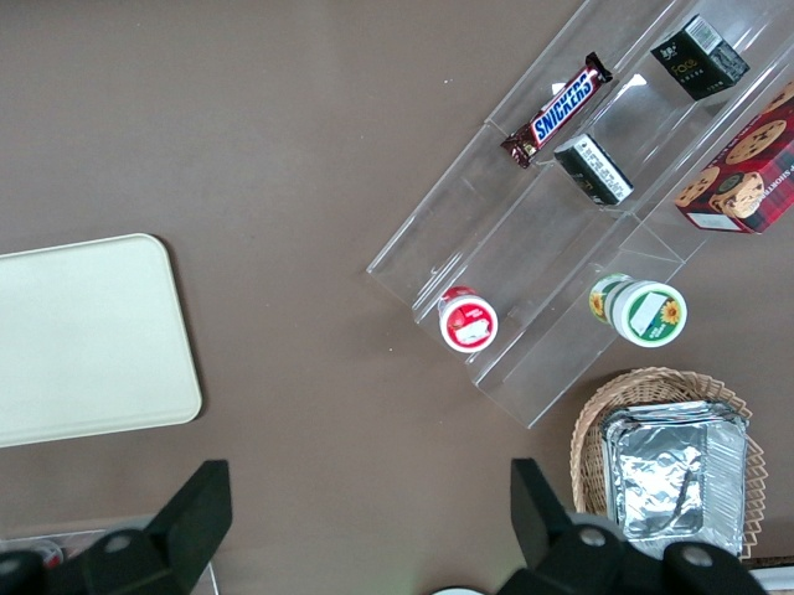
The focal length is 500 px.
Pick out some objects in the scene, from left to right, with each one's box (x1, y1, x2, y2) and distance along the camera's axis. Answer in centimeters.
- clear plastic tray: [367, 0, 794, 426], 60.6 cm
- red and white container: [438, 286, 497, 353], 41.3 cm
- chocolate bar: [501, 52, 612, 169], 48.4 cm
- small black box: [555, 134, 633, 206], 42.6 cm
- round wicker basket: [571, 368, 767, 559], 62.5 cm
- green and white container: [589, 274, 687, 347], 39.0 cm

